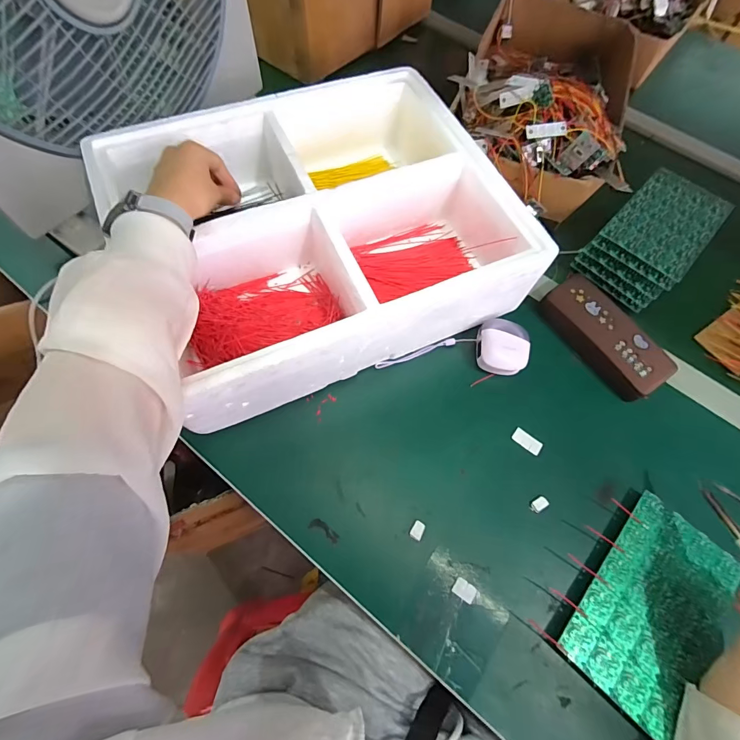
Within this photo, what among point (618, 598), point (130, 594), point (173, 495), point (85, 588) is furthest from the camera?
point (173, 495)

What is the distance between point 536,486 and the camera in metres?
0.39

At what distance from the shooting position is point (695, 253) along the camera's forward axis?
454 millimetres

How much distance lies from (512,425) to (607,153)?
350 millimetres

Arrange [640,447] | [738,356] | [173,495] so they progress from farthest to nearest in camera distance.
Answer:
[173,495] > [738,356] > [640,447]

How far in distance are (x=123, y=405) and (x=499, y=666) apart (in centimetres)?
36.3

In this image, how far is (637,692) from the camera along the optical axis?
0.31 meters

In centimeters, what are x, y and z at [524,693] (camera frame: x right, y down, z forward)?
(13.1, 27.5, 32.2)

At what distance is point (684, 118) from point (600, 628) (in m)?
1.05

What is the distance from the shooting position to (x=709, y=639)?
0.33 metres

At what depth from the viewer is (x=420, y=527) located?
1.194 ft

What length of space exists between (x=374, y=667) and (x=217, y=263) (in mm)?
438

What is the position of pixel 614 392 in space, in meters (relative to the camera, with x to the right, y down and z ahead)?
(0.280, 0.026, 0.433)

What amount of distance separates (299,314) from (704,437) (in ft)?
1.51

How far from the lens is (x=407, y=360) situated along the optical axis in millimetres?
437

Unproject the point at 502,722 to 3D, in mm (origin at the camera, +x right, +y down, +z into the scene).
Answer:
(110, 292, 314)

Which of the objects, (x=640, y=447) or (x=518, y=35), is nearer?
(x=640, y=447)

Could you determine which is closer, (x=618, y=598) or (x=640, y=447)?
(x=618, y=598)

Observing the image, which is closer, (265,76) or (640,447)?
(640,447)

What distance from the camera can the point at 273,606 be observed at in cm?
82.0

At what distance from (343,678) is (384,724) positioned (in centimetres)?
5.2

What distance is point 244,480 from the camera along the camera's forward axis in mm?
379

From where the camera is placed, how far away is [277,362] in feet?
1.02
